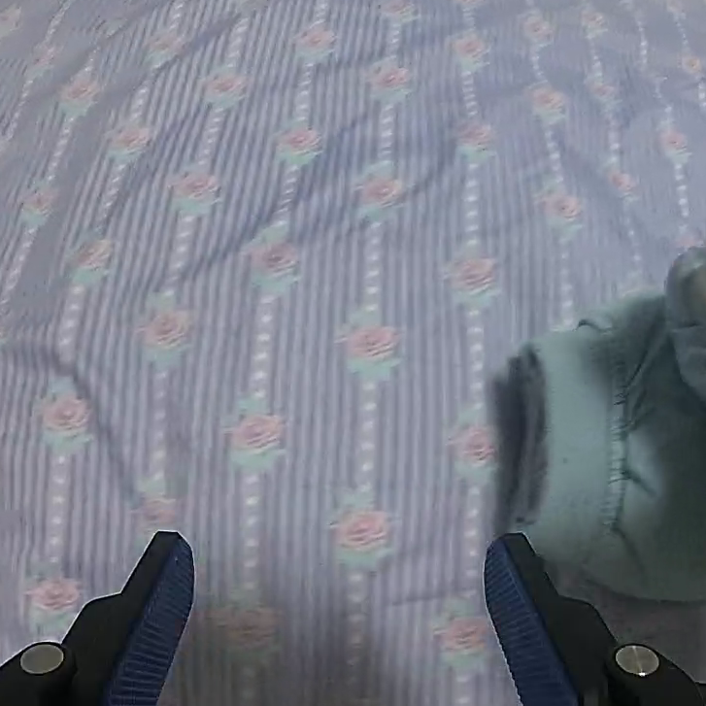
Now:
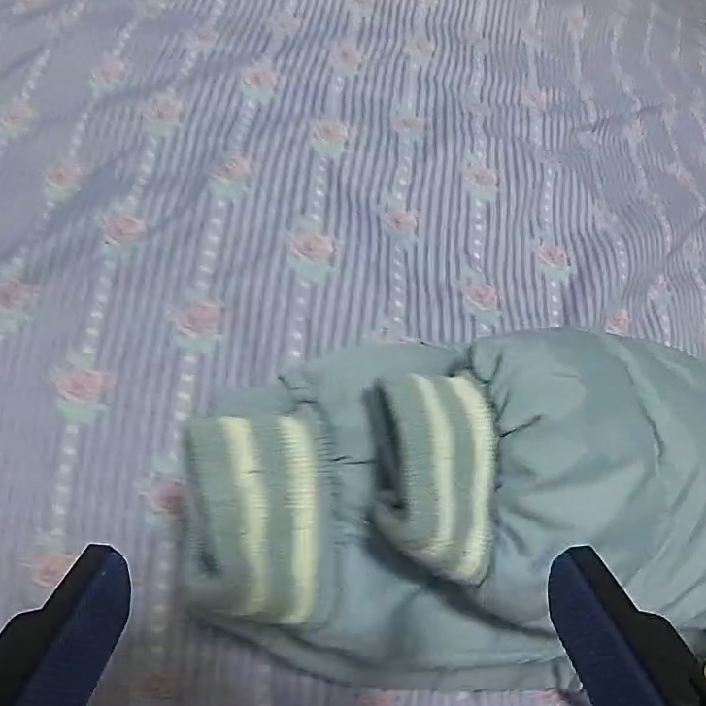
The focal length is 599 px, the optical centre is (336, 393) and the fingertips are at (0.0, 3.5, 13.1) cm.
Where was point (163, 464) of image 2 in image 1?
[469, 414]
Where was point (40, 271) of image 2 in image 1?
[305, 233]
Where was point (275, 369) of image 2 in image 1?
[554, 318]
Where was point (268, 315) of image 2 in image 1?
[539, 269]
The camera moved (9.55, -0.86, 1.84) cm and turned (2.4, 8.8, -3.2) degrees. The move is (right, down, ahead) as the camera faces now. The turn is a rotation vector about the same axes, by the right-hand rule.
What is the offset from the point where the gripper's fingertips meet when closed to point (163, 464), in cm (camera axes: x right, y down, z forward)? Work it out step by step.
In image 1: (469, 414)
Lens distortion: small
Without the rotation = (469, 414) rotated by (-2.4, -8.8, 3.2) degrees = (373, 443)
Shift in x = 373 − 163 = 210 px
Pixels from centre = 373 − 336 = 37 px
Depth = (focal length × move right − pixels from centre × move ahead) ÷ shift = (599 × 9.55 − 37 × 1.84) ÷ 210 = (5720.45 − 68.08) ÷ 210 = 5652.37 ÷ 210 = 26.9 cm
Right of the camera ≈ -8.1 cm
Down from the camera ≈ 3.3 cm
Offset = (right, down, depth) − fingertips = (-8.1, 3.3, 26.9) − (0.0, 3.5, 13.1) = (-8.1, -0.2, 13.8) cm
Would the fingertips close on that exact spot? no
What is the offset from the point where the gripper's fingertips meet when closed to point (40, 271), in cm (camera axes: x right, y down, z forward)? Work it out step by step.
In image 1: (305, 233)
Lens distortion: too large to triangulate
Depth ≈ 28.0 cm
Right of the camera ≈ -15.5 cm
Down from the camera ≈ -6.4 cm
Offset = (right, down, depth) − fingertips = (-15.5, -6.4, 28.0) − (0.0, 3.5, 13.1) = (-15.5, -9.9, 14.9) cm
Would the fingertips close on that exact spot? no
